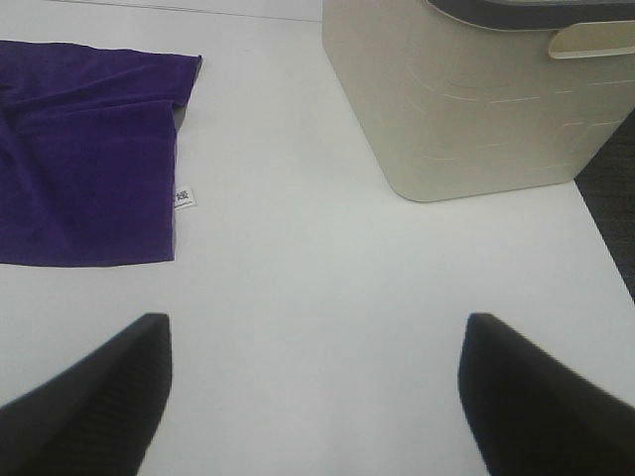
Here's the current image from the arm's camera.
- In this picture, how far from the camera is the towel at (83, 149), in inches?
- 18.7 inches.
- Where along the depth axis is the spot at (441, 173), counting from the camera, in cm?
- 43.3 centimeters.
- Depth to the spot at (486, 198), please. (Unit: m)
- 0.483 meters.
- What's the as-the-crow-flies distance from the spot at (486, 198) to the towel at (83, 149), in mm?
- 389 millimeters.
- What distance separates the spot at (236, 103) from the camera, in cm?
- 54.7 centimeters.
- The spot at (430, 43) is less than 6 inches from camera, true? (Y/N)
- N.
